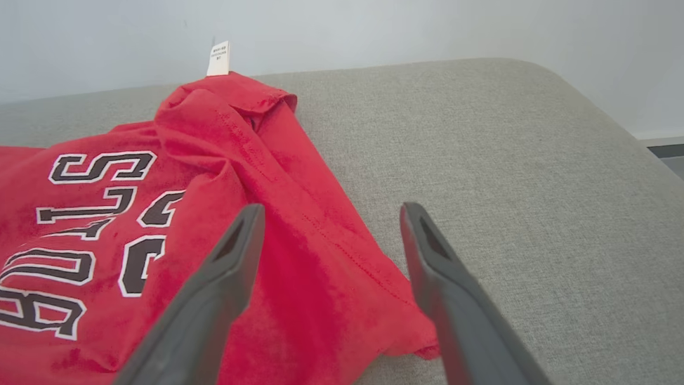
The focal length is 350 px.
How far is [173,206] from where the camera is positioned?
238 mm

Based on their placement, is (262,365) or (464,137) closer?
(262,365)

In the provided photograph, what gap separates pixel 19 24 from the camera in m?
0.52

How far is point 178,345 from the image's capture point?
0.06 m

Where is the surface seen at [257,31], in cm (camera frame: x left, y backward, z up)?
(13.4, -55.7, 25.7)

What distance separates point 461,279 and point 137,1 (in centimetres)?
63.0

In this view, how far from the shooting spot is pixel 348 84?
0.40m

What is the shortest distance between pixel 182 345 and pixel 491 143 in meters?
0.30

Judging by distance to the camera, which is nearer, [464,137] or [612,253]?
[612,253]

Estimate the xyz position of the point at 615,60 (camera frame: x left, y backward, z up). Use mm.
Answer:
(-509, -624, 245)

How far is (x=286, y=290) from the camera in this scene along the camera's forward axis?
0.20 meters

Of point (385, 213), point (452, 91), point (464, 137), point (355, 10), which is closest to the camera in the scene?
point (385, 213)

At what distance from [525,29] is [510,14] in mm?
41

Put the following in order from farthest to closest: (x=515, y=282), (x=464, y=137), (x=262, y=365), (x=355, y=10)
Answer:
(x=355, y=10)
(x=464, y=137)
(x=515, y=282)
(x=262, y=365)

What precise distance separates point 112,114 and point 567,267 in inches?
17.21

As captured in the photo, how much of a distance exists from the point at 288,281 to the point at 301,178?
3.23 inches

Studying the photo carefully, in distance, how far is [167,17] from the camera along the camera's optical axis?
0.54 metres

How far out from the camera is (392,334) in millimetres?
169

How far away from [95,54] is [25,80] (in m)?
0.14

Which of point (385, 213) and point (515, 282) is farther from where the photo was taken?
point (385, 213)

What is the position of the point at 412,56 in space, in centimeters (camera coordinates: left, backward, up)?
(-12.3, -59.8, 23.5)

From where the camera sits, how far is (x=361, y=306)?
0.17 m

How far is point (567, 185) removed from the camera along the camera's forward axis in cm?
26.9
